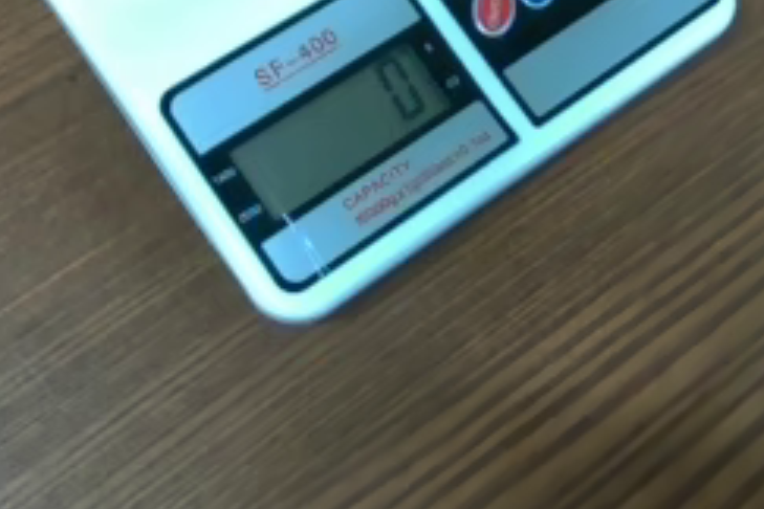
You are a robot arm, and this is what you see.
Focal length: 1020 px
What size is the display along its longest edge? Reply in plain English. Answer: That's around 2.0 in.
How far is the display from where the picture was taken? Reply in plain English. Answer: About 9.4 in from the camera.
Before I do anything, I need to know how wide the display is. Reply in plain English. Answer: Looks like 0.8 in.
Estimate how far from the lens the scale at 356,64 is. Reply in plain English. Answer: Maybe 9.7 in.
